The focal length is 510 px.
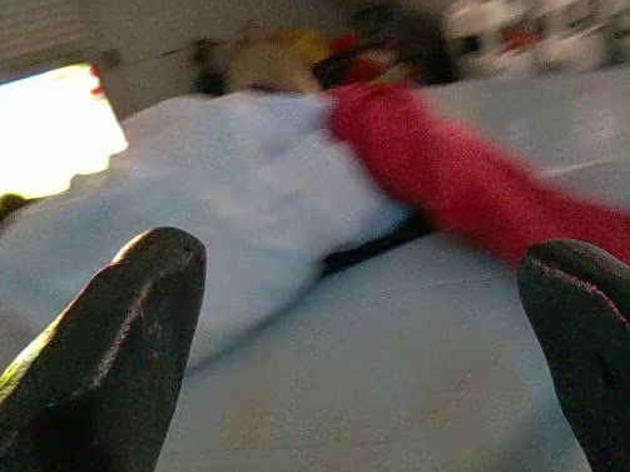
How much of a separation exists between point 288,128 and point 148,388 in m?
0.313

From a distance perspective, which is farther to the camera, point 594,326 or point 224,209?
point 224,209

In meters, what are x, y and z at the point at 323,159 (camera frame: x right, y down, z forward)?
(0.006, -0.054, 0.360)

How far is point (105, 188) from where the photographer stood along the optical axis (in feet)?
1.005

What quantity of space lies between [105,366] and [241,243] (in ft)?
0.810

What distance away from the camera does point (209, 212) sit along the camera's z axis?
1.017 ft

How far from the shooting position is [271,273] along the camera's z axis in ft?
1.020

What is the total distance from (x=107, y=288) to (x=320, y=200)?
273mm

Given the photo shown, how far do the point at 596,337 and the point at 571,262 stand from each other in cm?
1.4

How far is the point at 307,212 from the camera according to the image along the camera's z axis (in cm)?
33.5

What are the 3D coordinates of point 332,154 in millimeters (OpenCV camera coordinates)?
(13, -58, 365)

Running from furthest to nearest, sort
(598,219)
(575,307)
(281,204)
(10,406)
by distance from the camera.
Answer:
1. (281,204)
2. (598,219)
3. (575,307)
4. (10,406)

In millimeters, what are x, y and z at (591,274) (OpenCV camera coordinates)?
(43, 6, 77)

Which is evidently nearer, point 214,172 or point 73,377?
point 73,377

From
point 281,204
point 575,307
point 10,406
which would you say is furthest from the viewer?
point 281,204

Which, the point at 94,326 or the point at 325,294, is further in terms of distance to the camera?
the point at 325,294

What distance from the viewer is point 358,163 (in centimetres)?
36.5

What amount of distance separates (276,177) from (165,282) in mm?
265

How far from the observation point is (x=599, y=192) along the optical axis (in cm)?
26.5

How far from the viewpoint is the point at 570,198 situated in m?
0.255

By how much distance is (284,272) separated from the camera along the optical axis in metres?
0.315

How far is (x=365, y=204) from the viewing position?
35.5cm
